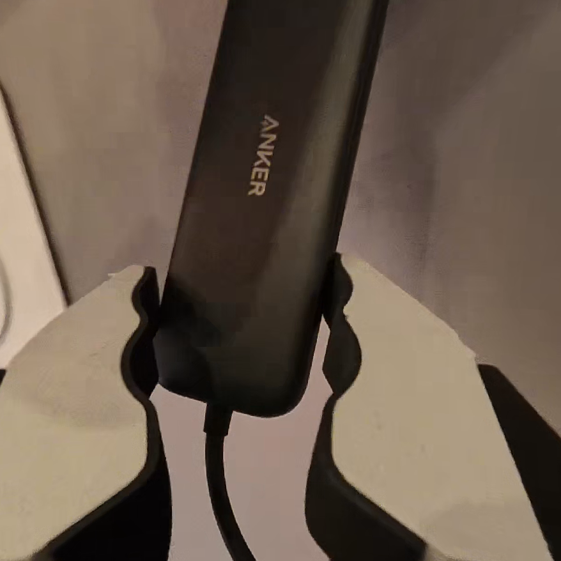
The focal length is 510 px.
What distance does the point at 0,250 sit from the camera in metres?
0.289

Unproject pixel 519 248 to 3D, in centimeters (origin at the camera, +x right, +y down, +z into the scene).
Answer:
(7.9, -1.0, 18.3)

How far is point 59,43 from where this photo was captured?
245 millimetres

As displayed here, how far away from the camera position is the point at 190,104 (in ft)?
0.731

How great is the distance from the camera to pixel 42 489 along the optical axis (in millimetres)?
66

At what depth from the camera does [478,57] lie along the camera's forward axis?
177 mm

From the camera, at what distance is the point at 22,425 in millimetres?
75

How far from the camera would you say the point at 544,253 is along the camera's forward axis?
0.592ft

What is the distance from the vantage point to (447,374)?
9.1cm

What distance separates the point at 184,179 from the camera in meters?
0.232
